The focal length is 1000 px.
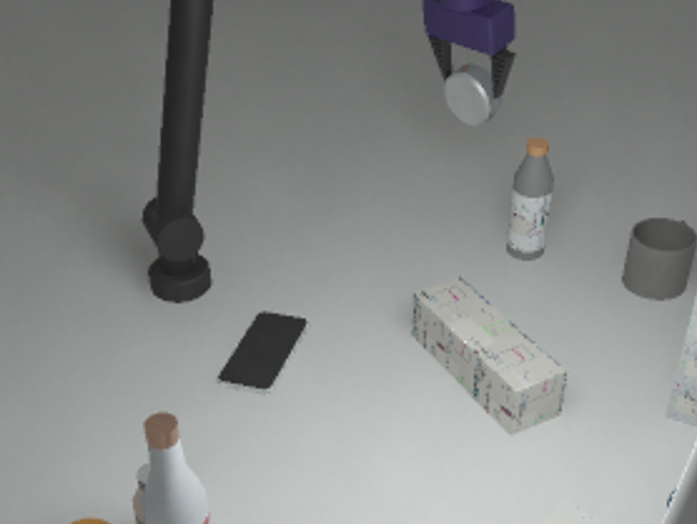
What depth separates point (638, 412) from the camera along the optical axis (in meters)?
1.212

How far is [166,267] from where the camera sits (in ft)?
4.596

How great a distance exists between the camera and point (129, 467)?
1.142 m

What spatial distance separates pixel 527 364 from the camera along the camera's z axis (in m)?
1.181

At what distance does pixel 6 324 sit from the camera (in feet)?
4.515
